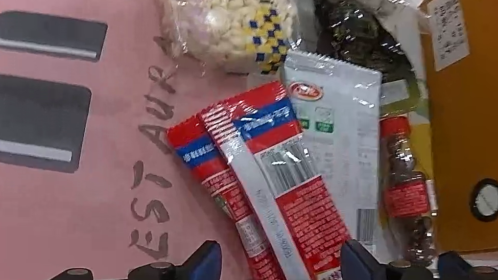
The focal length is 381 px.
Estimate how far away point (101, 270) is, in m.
0.150
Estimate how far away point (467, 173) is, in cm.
23.2
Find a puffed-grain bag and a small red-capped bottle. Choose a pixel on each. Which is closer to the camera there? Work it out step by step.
Puffed-grain bag: pixel (222, 4), depth ~ 18.7 cm
Small red-capped bottle: pixel (406, 186), depth ~ 21.4 cm
Compare the depths: 18.7 < 21.4
Answer: puffed-grain bag
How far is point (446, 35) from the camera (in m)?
0.267
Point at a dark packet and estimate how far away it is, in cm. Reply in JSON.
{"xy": [357, 32], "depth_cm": 22.9}
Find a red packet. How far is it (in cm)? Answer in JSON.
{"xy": [280, 205], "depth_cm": 17.0}
